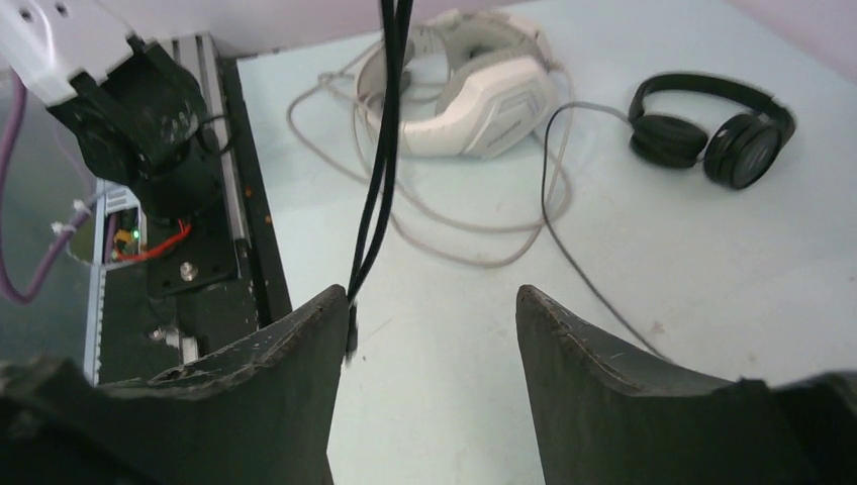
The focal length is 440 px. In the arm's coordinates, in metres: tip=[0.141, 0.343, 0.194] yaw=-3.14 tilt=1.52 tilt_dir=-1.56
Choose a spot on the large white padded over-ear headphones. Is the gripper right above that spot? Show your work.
Large white padded over-ear headphones: pixel (498, 95)
Where the gripper would land: (436, 431)
Gap right in the picture ≈ 0.056 m
Gap up in the picture ≈ 0.255 m
Picture right, in the arm's axes = (cos(yaw), sin(yaw)) = (cos(-3.14), sin(-3.14)) = (-1.000, -0.002)
Picture up, in the arm's axes = (-sin(yaw), cos(yaw)) = (0.002, -1.000)
Move = gap right × picture right + gap up × picture up = 0.056 × (-1.000, -0.002) + 0.255 × (0.002, -1.000) = (-0.055, -0.255) m
Goal = tip + move = (0.141, 0.343) + (-0.055, -0.255) = (0.086, 0.088) m
Distance to move = √((-0.055)² + (-0.255)²) = 0.261 m
Lined up (within 0.02 m)? 0.261 ≥ 0.02, so no
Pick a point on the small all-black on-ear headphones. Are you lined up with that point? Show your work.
Small all-black on-ear headphones: pixel (668, 140)
Where the gripper would land: (436, 431)
Gap right in the picture ≈ 0.220 m
Gap up in the picture ≈ 0.247 m
Picture right, in the arm's axes = (cos(yaw), sin(yaw)) = (cos(-3.14), sin(-3.14)) = (-1.000, -0.002)
Picture up, in the arm's axes = (-sin(yaw), cos(yaw)) = (0.002, -1.000)
Move = gap right × picture right + gap up × picture up = 0.220 × (-1.000, -0.002) + 0.247 × (0.002, -1.000) = (-0.220, -0.247) m
Goal = tip + move = (0.141, 0.343) + (-0.220, -0.247) = (-0.079, 0.096) m
Distance to move = √((-0.220)² + (-0.247)²) = 0.331 m
Lined up (within 0.02 m)? 0.331 ≥ 0.02, so no
